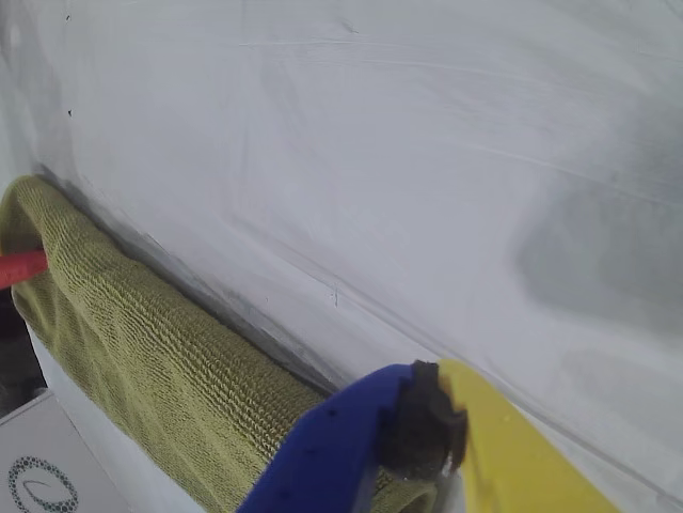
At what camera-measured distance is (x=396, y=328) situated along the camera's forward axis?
21.9 centimetres

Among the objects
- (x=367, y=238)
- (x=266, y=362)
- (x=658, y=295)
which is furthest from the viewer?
(x=266, y=362)

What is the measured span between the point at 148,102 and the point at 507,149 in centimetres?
19.5

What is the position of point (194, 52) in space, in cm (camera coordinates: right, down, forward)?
(-5.3, -7.5, 26.3)

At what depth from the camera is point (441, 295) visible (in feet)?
0.648

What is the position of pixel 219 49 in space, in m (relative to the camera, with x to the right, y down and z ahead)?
(-0.041, -0.072, 0.248)

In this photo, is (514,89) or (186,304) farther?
(186,304)

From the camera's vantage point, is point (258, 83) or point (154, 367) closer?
point (258, 83)

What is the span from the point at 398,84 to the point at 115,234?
257mm

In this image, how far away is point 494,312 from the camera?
0.183 meters

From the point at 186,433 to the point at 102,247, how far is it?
116 mm

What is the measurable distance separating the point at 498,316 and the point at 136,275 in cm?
20.4

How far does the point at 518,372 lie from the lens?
0.599 feet

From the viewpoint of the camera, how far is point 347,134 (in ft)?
0.677

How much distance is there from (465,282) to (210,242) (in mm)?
143

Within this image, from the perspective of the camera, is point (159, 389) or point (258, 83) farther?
point (159, 389)

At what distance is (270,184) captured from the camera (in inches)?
9.79

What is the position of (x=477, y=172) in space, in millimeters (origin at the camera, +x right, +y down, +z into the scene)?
(34, -19, 172)

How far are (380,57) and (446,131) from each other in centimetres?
2.8

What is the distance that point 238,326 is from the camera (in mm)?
307

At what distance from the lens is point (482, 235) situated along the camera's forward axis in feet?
0.583

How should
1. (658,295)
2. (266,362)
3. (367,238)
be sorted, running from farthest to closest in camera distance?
(266,362)
(367,238)
(658,295)

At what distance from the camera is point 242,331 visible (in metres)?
0.305
